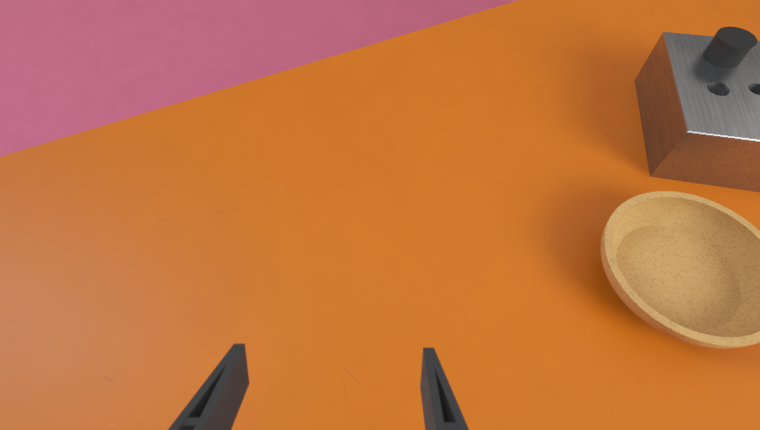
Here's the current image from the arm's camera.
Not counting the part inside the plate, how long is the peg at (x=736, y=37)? 1.4 centimeters
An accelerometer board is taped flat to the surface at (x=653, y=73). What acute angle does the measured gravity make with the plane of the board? 0 deg
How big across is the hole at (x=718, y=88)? 1.2 centimeters
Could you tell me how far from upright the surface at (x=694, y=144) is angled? 0 deg
